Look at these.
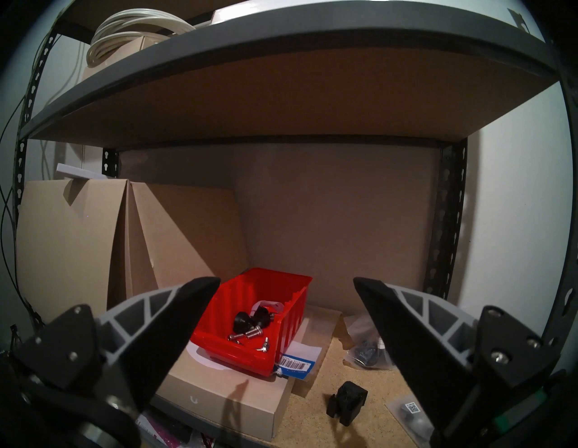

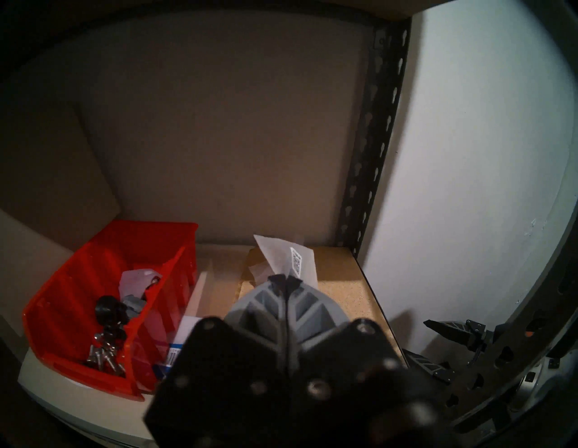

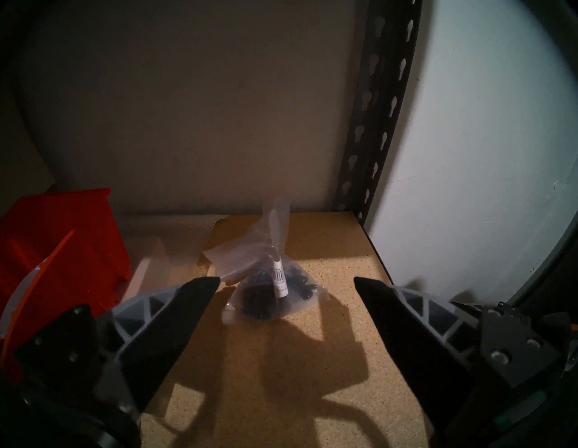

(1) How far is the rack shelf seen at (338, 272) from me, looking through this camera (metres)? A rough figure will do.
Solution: approximately 0.24 metres
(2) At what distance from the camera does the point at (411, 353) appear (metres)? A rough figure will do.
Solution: approximately 0.07 metres
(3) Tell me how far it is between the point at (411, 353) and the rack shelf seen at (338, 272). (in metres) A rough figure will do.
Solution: approximately 0.17 metres
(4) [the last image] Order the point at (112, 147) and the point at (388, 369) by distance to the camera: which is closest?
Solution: the point at (388, 369)
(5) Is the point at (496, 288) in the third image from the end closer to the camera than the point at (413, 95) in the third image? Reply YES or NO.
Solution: NO
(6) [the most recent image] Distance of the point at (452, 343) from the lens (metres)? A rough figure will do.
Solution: approximately 0.06 metres
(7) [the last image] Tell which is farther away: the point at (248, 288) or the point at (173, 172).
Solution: the point at (173, 172)
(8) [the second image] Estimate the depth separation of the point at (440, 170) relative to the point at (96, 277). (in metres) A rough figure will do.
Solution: approximately 0.19 metres
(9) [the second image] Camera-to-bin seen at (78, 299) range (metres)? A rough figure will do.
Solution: approximately 0.16 metres
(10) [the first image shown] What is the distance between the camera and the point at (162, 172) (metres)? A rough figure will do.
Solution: approximately 0.58 metres
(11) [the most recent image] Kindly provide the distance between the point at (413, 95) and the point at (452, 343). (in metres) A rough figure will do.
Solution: approximately 0.29 metres
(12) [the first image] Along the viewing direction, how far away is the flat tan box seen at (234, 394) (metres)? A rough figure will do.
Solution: approximately 0.20 metres
